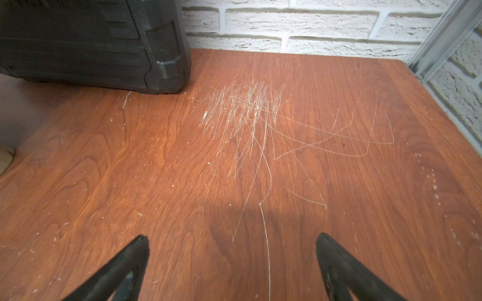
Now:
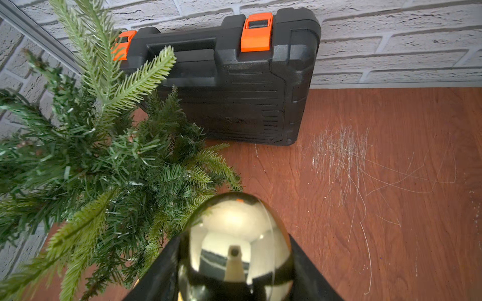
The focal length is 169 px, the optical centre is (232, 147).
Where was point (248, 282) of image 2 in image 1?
moved
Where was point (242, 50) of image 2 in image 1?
out of view
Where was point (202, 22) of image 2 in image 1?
out of view
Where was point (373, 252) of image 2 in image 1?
[276, 263]
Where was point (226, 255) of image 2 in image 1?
moved
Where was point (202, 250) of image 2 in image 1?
moved
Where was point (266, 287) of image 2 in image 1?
moved
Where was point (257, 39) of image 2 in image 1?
out of view
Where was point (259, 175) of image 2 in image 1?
[111, 131]
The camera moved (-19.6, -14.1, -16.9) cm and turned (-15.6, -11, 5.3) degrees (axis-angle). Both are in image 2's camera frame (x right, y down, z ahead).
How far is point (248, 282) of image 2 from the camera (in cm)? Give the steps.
Same point in image 1: it moved, so can't triangulate
Depth ≈ 5.8 cm
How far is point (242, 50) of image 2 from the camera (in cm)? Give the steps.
Same point in image 1: out of view, so can't triangulate
Depth ≈ 21.6 cm
